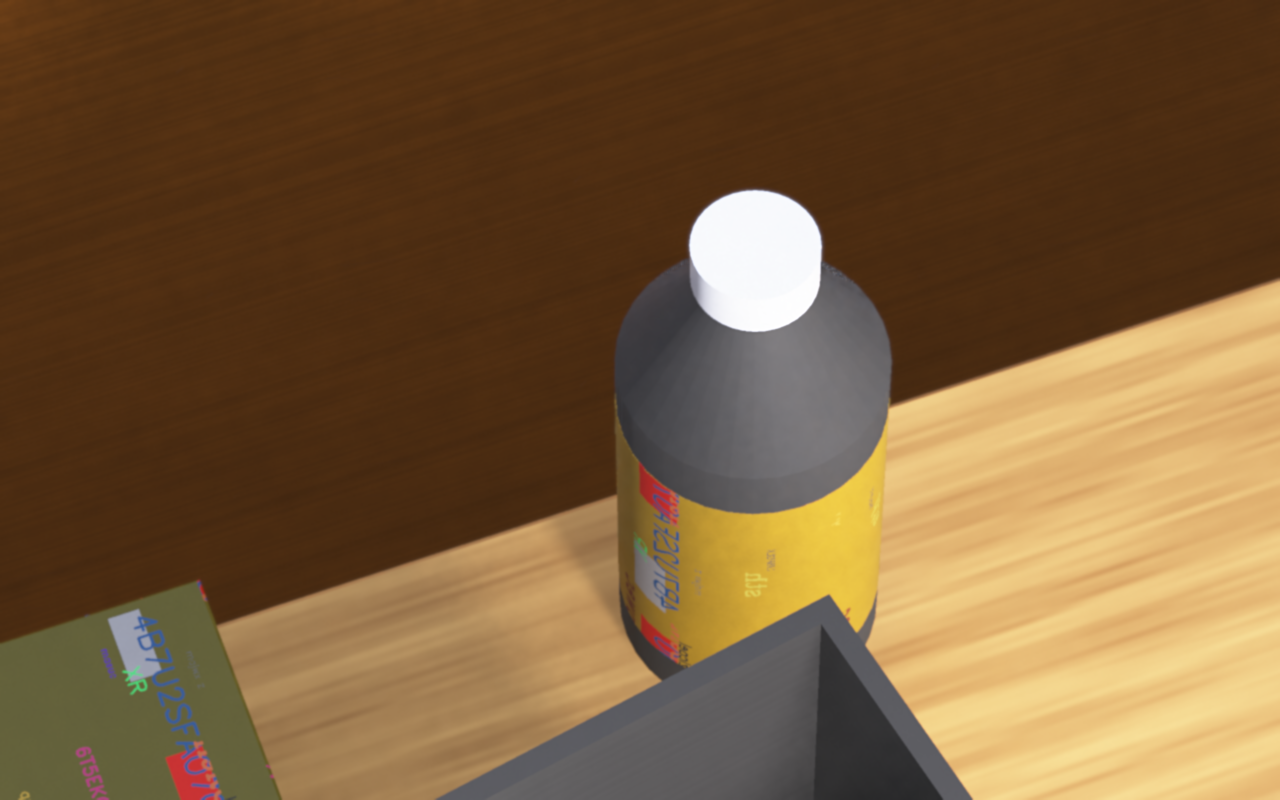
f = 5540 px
- Give me the depth of the bottle @ (747, 437).
- Around 1.29 m.
- Would you say the surface at (1146, 401) is behind the surface at (617, 283), depth-wise, from the camera's view?
- No.
- How far off is the surface at (639, 305) from whoever took this picture?
- Around 1.32 m.
- The surface at (53, 701) is how far from the surface at (639, 305)?
- Around 0.17 m.
- The surface at (1090, 202) vs the surface at (53, 701), which is nearer the lens?
- The surface at (53, 701).
- What's the spatial distance between the bottle @ (747, 437) and the surface at (1146, 401)?
- Around 0.18 m.
- What's the depth of the surface at (1067, 634) in this frame?
- Around 1.40 m.
- Where along the depth axis is the surface at (863, 444), counting from the camera?
- Around 1.31 m.
